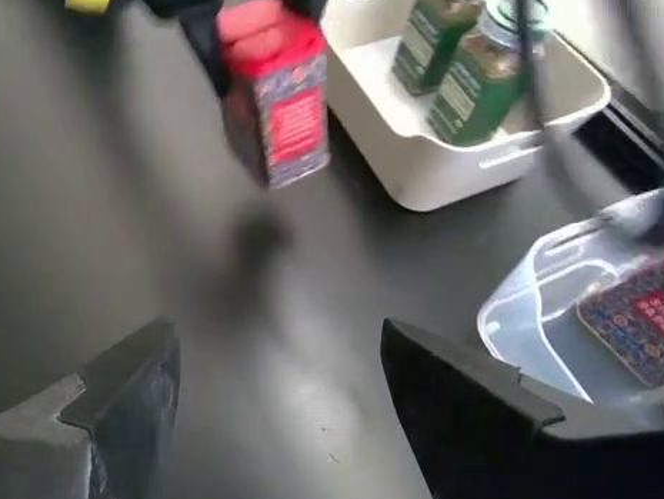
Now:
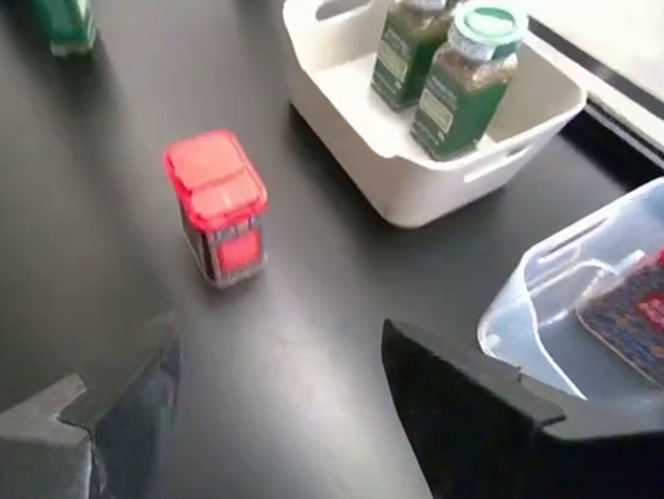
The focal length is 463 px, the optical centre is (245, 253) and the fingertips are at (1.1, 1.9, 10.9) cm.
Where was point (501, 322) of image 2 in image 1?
[505, 310]
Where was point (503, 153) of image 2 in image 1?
[519, 145]
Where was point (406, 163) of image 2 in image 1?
[425, 144]
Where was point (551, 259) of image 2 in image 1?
[557, 252]
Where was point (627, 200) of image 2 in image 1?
[637, 199]
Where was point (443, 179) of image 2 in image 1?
[458, 164]
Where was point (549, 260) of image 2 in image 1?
[555, 254]
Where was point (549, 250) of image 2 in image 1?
[554, 245]
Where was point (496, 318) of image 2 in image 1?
[499, 306]
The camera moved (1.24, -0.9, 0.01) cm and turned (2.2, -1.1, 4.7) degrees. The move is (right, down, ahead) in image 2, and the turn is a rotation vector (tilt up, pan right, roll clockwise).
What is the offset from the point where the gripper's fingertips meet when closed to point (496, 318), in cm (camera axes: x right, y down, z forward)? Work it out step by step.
Same point in image 1: (499, 306)
Lens distortion: small
With the camera's turn undone = (499, 306) rotated by (-2.2, 1.1, -4.7) degrees = (516, 303)
Shift in x = 516 - 496 = 20 px
Pixels from centre = 516 - 245 = 271 px
Depth = (focal length · move right - pixels from centre · move ahead) / shift = (463 · 1.24 - 271 · 0.01) / 20 = (574.12 - 2.71) / 20 = 571.41 / 20 = 28.6 cm
Right of the camera = (x - centre x) · depth / focal length = (496 - 245) · 28.6 / 463 = 15.5 cm
Down from the camera = (y - centre y) · depth / focal length = (318 - 253) · 28.6 / 463 = 4.0 cm
Offset = (right, down, depth) - fingertips = (15.5, 4.0, 28.6) - (1.1, 1.9, 10.9) = (14.4, 2.1, 17.7) cm
Between the fingers? no
